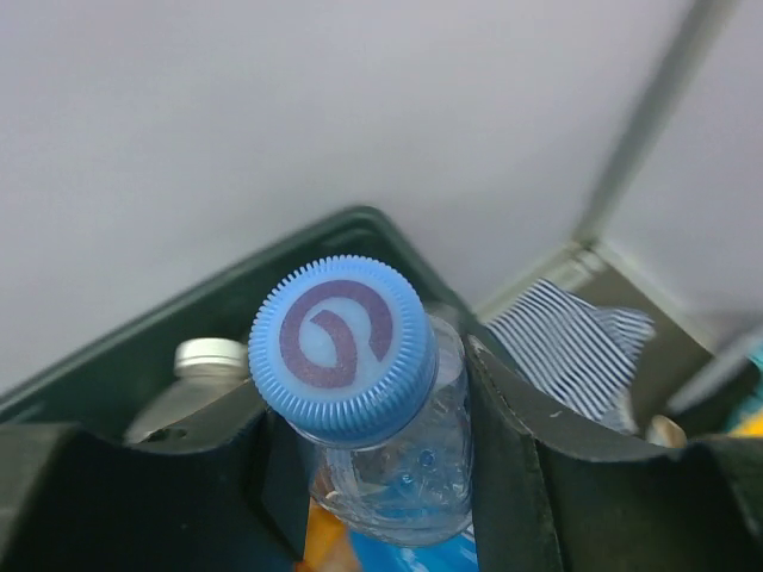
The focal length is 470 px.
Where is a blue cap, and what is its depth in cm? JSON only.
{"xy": [342, 346], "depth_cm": 8.6}
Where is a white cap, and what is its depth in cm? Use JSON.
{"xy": [203, 356], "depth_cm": 29.5}
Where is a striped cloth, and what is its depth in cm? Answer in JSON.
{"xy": [576, 348], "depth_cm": 63.3}
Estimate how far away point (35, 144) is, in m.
0.205
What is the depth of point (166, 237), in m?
0.283
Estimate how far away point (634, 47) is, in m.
0.437
